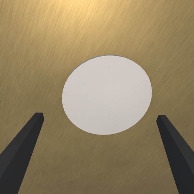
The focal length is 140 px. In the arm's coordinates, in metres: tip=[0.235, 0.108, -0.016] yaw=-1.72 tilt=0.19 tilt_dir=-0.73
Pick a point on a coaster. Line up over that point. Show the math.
Coaster: at (106, 94)
Spot straight below the gripper: (98, 104)
Gap right in the picture ≈ 0.008 m
Gap up in the picture ≈ 0.011 m
Picture right, in the arm's axes = (cos(yaw), sin(yaw)) = (cos(-1.72), sin(-1.72)) = (-0.149, -0.989)
Picture up, in the arm's axes = (-sin(yaw), cos(yaw)) = (0.989, -0.149)
Move = gap right × picture right + gap up × picture up = 0.008 × (-0.149, -0.989) + 0.011 × (0.989, -0.149) = (0.010, -0.010) m
Goal = tip + move = (0.235, 0.108) + (0.010, -0.010) = (0.245, 0.098) m
Distance to move = √(0.010² + (-0.010)²) = 0.014 m
Lined up before moving (within 0.02 m)? 0.014 < 0.02, so yes
